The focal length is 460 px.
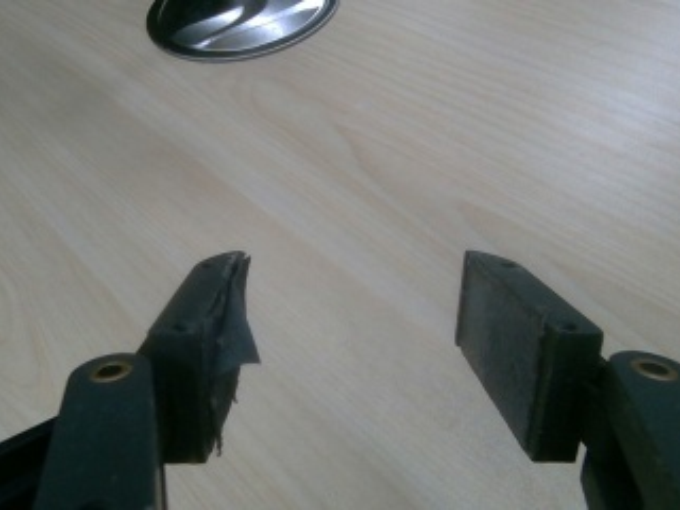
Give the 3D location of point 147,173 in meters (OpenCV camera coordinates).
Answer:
(-0.109, -0.046, 0.255)

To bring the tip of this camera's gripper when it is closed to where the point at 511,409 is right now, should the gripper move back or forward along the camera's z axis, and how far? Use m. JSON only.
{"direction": "back", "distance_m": 0.028}

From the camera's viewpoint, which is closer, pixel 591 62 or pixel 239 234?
pixel 239 234

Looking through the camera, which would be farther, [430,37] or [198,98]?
[430,37]

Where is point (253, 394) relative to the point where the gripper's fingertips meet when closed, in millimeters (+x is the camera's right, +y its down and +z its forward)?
(-37, 50, 72)

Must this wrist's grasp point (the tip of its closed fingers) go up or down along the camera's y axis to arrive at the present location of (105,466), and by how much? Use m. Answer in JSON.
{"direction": "down", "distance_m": 0.017}

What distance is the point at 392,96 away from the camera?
0.912 feet

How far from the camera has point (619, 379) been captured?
6.8cm

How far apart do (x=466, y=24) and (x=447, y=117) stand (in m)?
0.095

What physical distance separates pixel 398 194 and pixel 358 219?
2.6cm

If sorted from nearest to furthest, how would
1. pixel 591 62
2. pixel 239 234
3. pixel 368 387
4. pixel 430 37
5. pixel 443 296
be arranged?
1. pixel 368 387
2. pixel 443 296
3. pixel 239 234
4. pixel 591 62
5. pixel 430 37

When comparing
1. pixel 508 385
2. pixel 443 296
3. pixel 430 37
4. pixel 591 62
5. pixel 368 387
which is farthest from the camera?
pixel 430 37

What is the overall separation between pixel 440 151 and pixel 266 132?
0.326ft

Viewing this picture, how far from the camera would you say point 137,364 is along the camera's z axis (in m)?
0.066

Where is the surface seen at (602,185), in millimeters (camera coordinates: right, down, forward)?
(128, -34, 233)

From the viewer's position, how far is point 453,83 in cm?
28.1

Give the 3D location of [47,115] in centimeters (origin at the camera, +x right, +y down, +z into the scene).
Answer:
(-19.1, -9.1, 28.9)

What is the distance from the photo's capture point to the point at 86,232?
23.4 cm

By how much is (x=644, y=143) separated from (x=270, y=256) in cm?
20.1

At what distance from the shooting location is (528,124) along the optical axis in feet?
0.848

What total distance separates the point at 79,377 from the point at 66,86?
1.032 ft

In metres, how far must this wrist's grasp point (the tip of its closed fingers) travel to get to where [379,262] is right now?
0.104

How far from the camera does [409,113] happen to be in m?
0.269

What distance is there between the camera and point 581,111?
0.262 metres

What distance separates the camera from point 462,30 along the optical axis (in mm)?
311

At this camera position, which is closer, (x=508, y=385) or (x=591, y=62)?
(x=508, y=385)

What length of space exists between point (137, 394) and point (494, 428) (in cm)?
14.8
